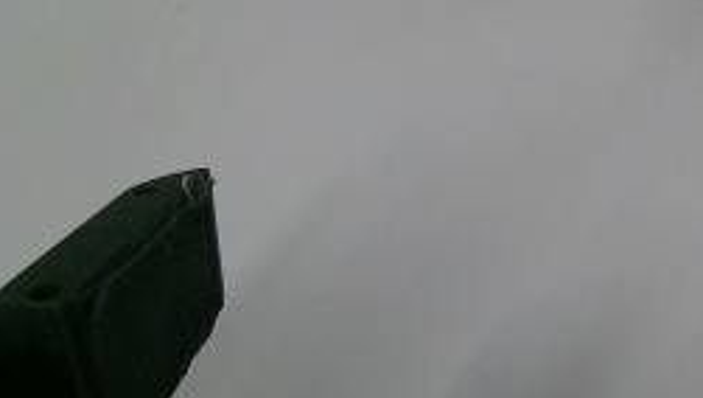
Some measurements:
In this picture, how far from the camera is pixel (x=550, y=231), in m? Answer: 0.171 metres, roughly.
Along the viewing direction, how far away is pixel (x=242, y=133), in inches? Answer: About 8.3 inches.
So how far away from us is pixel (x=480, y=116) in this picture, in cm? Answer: That's 20.0 centimetres.
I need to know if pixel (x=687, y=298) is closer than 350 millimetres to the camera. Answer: Yes.
